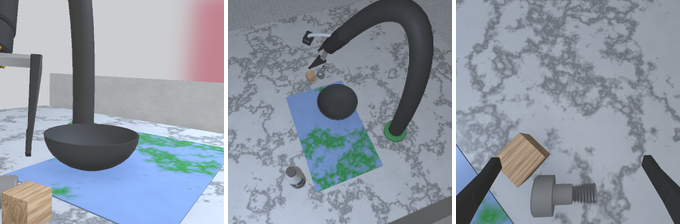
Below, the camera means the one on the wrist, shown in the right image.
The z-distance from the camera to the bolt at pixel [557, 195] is 0.141 meters.
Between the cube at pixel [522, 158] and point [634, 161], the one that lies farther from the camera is point [634, 161].
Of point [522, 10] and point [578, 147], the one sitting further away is point [522, 10].
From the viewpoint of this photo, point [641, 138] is 0.178 meters away.
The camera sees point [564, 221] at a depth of 0.161 meters.
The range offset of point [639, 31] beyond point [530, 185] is 0.043 meters.
